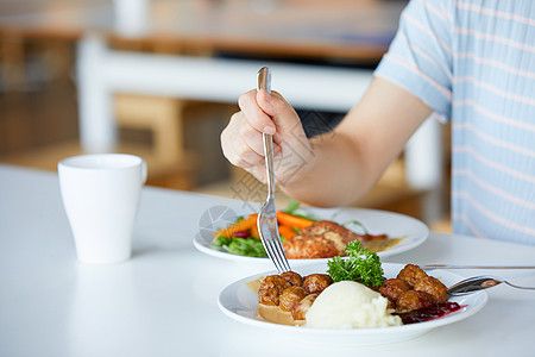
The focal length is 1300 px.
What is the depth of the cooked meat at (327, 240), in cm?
120.9
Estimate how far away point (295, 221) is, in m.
1.316
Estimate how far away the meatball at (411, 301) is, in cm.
103.9
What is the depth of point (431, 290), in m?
1.062
